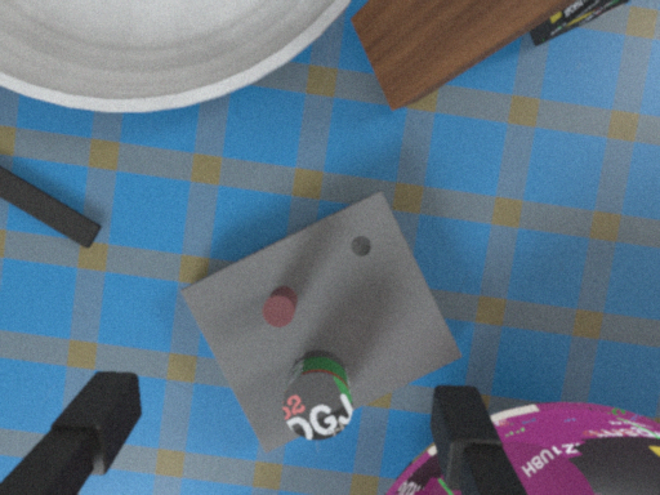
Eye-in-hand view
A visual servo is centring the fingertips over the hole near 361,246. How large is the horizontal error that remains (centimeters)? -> 3.8
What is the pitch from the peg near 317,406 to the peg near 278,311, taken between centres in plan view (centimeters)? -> 3.7
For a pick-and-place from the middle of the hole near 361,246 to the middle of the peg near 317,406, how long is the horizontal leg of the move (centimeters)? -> 5.9
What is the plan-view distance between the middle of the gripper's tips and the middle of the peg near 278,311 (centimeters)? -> 1.0
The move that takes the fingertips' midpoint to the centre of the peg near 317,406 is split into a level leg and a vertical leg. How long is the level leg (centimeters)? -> 2.8
